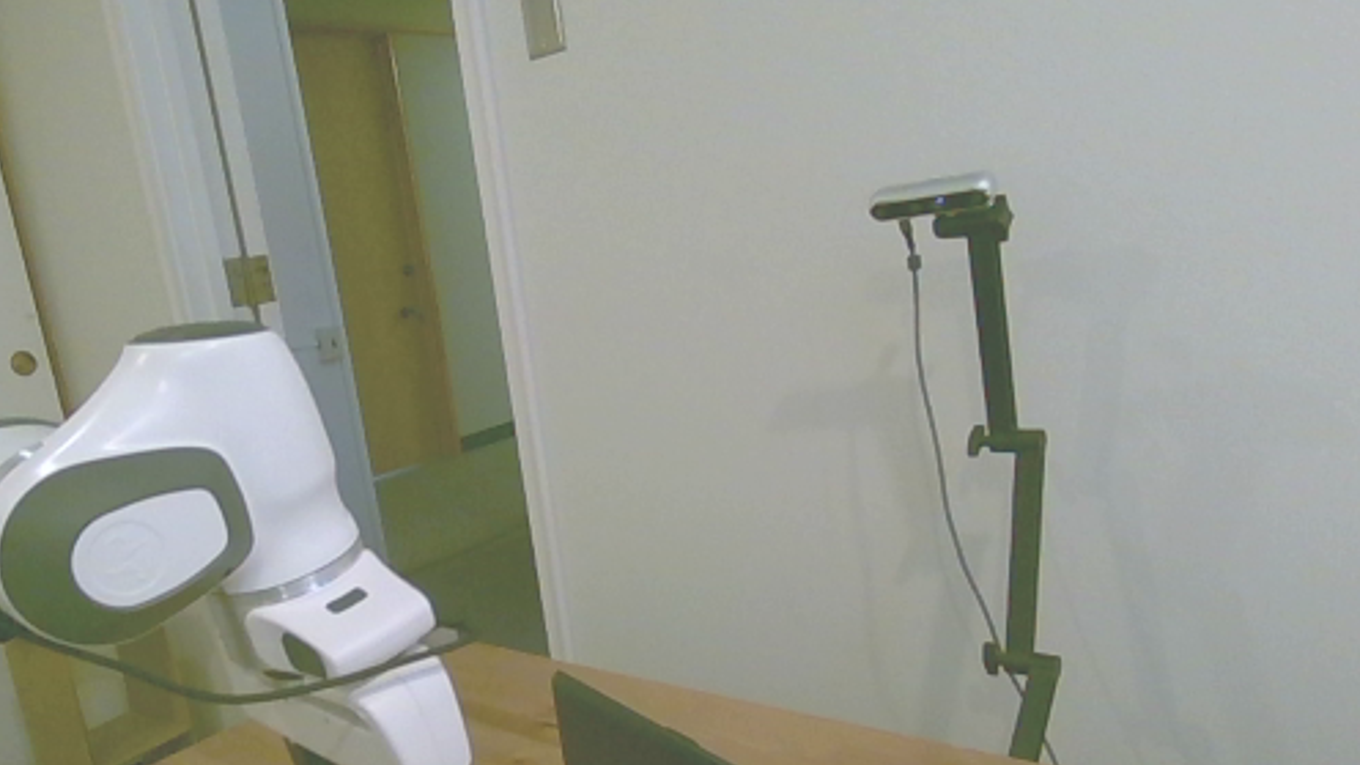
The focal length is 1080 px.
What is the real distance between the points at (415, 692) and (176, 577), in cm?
13.0
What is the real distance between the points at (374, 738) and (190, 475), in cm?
17.0
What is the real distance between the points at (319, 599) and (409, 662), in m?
0.058
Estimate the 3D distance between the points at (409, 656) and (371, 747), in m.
0.058
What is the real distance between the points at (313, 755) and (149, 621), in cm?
20.5
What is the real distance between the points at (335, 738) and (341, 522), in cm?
12.5
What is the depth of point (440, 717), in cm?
56.1
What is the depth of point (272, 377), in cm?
53.6
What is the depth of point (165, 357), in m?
0.513
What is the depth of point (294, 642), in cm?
54.8
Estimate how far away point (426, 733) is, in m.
0.555
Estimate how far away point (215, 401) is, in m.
0.518
